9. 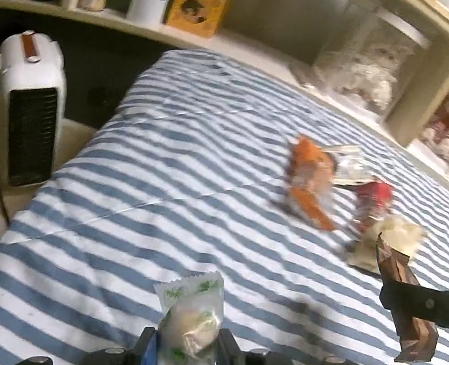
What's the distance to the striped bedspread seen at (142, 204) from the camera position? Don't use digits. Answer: twenty-six centimetres
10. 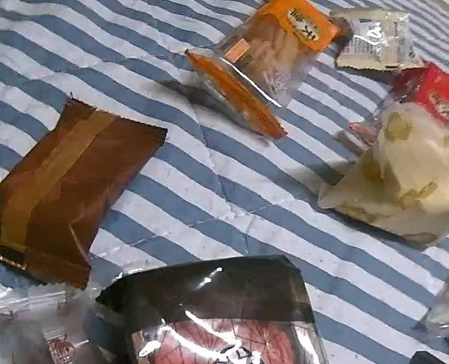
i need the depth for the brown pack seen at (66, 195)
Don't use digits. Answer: fifteen centimetres
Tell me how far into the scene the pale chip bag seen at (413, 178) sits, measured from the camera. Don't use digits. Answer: eighteen centimetres
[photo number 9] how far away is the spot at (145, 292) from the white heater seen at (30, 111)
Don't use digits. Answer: thirty-five centimetres
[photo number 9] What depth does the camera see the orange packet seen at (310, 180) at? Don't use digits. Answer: thirty-four centimetres
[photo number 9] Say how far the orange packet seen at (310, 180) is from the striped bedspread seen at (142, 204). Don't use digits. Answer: seventeen centimetres
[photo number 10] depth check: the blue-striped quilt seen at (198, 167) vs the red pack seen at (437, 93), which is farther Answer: the red pack
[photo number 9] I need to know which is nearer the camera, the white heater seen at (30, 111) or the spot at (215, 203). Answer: the spot at (215, 203)
